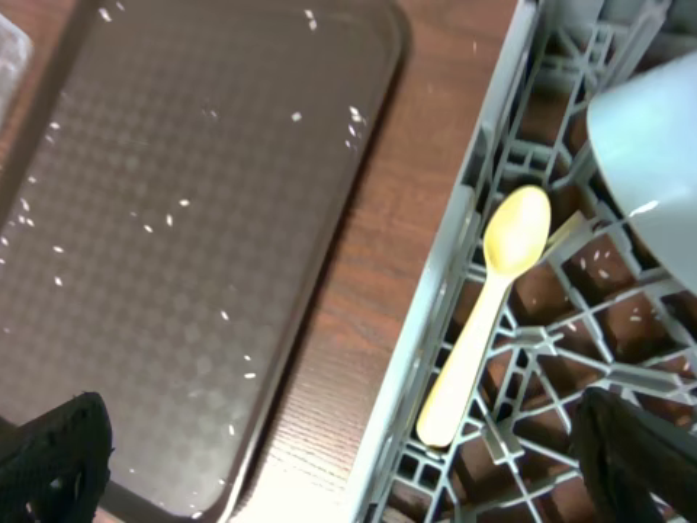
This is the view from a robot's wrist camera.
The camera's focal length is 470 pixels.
whats closer to the camera point 649,220 or point 600,98 -> point 649,220
Who's farther from the camera here, point 145,472 or point 439,427? -> point 145,472
Point 312,93 — depth? (Unit: inches) -> 13.7 inches
Looking at this photo, what's the depth of point 137,118? (Unit: inches) -> 14.9 inches
Estimate depth: point 670,228. (Unit: inches) -> 7.5 inches
What is the distance between point 670,228 and point 145,472, measured point to point? (Unit: inches) -> 13.6 inches
